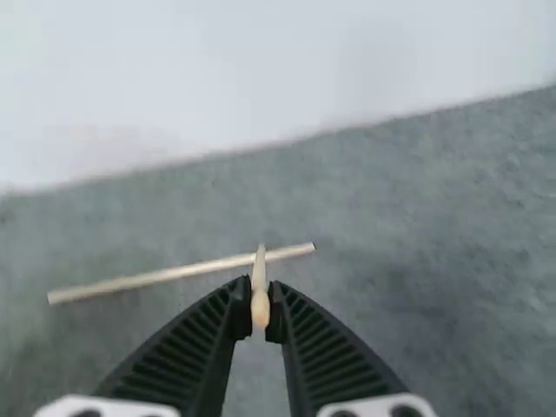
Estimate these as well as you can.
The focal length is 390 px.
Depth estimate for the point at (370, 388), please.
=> 80 mm or so.
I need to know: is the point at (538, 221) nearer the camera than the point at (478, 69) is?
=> Yes
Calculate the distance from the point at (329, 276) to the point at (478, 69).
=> Straight line: 219 mm.
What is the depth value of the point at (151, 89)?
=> Maybe 302 mm.
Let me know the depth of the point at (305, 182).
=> It's about 310 mm away.
